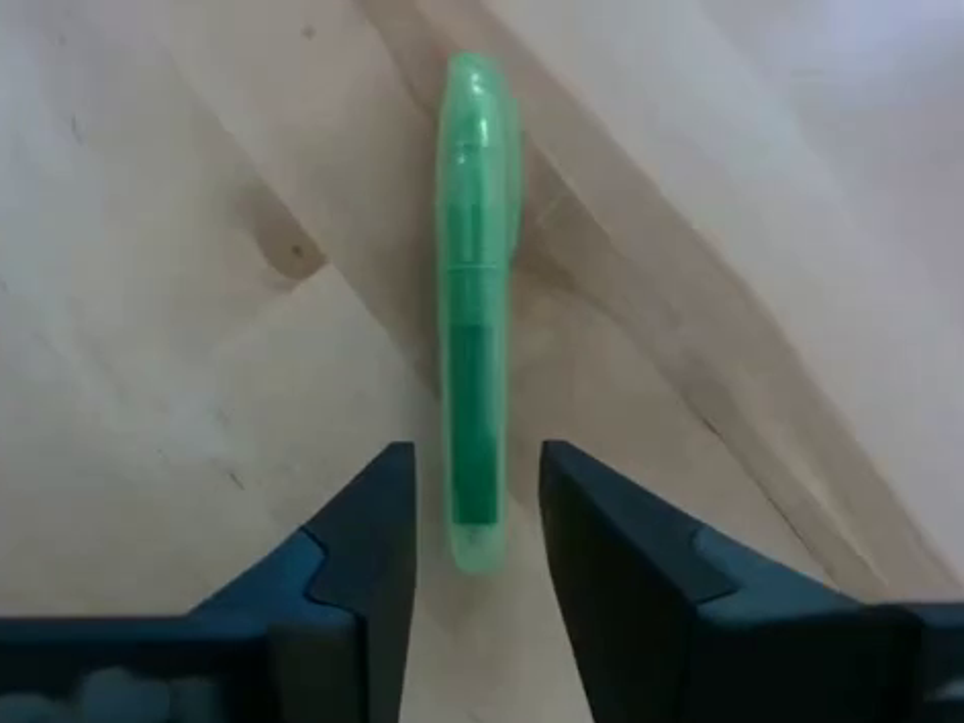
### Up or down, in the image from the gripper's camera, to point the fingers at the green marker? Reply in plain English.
For the jaws to point directly at the green marker, the camera frame direction is up.

